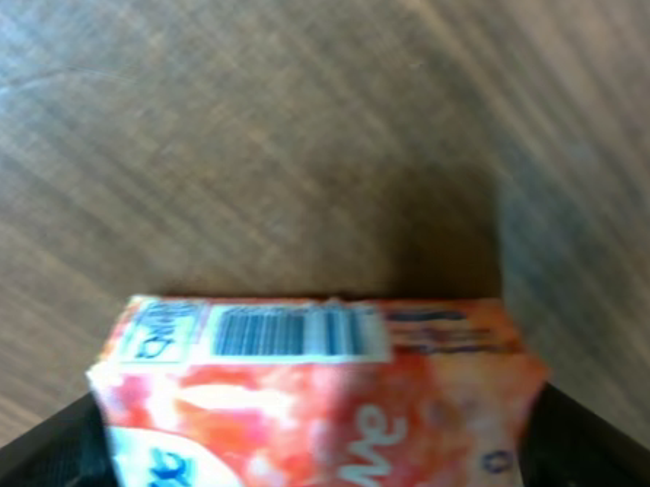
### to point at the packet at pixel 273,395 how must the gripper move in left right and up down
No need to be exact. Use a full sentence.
For the TCP to aim directly at the packet, the required in-plane correction is 1 centimetre left and 2 centimetres up.

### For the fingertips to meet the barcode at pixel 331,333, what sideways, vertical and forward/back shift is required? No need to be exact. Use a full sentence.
The hand-frame displacement from the fingertips to the barcode at pixel 331,333 is 0 centimetres right, 2 centimetres up and 1 centimetre back.

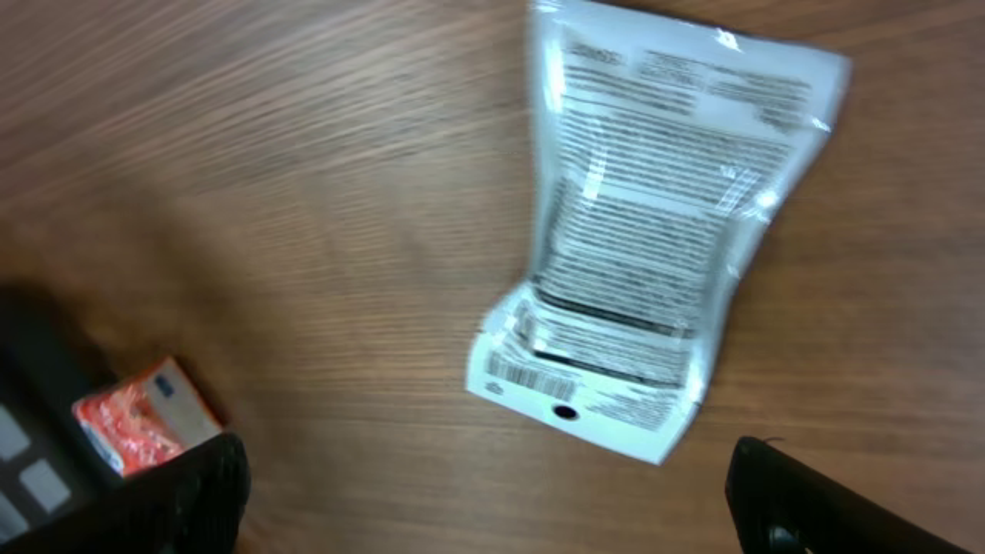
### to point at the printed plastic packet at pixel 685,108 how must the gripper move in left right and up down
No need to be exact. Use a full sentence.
For the TCP to aim directly at the printed plastic packet at pixel 685,108, the required in-plane correction is 5 centimetres right and 6 centimetres up.

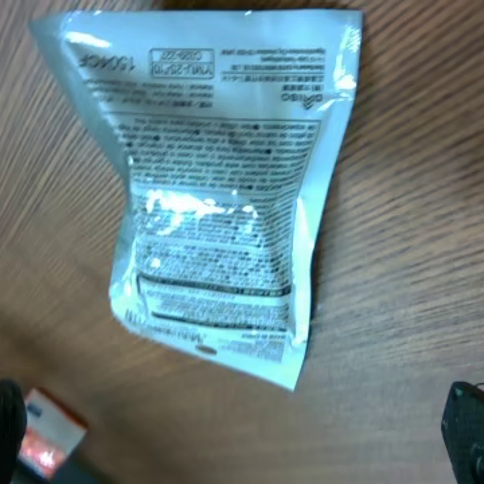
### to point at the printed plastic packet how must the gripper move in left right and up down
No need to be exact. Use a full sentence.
For the TCP to aim directly at the printed plastic packet, the required in-plane correction is 1 centimetre left and 6 centimetres up.

